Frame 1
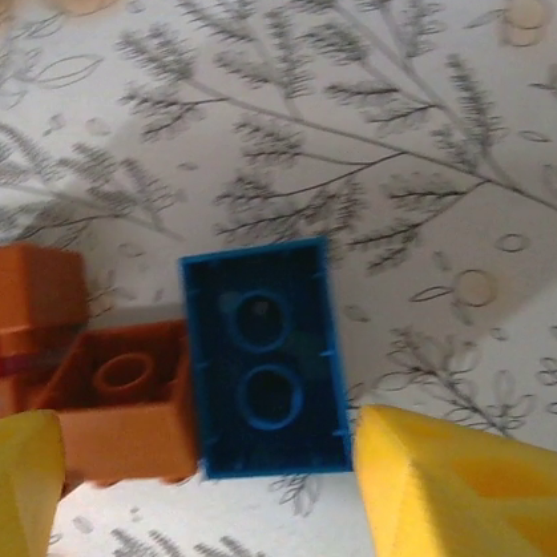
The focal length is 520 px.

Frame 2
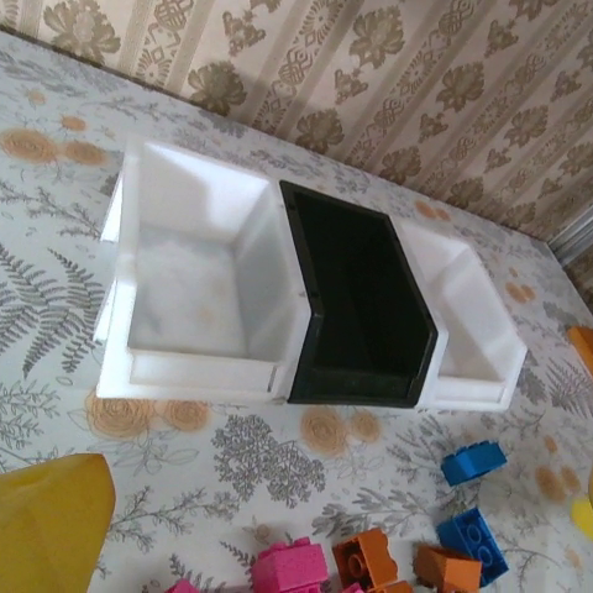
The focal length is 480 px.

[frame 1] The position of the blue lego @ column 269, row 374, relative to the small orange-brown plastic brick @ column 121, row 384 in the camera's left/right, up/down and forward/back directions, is 3.3 centimetres to the right, 0.4 centimetres up and 0.5 centimetres back.
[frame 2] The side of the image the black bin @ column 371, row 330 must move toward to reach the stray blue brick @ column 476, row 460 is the right.
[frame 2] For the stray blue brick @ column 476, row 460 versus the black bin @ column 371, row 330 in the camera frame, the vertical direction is down.
